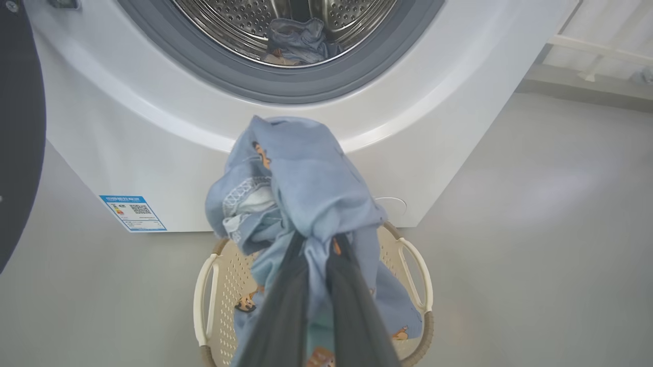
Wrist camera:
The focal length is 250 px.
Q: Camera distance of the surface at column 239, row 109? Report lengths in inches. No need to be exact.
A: Looking through the camera, the surface at column 239, row 109 is about 12 inches away.
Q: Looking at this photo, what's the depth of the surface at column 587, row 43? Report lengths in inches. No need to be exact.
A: In camera coordinates, the surface at column 587, row 43 has a depth of 40 inches.
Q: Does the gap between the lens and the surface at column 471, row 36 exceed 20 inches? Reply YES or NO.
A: NO
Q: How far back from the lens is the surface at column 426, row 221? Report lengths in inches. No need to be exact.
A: The camera's distance to the surface at column 426, row 221 comes out to 22 inches.
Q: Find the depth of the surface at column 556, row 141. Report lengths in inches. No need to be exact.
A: The z-distance from the camera to the surface at column 556, row 141 is 33 inches.
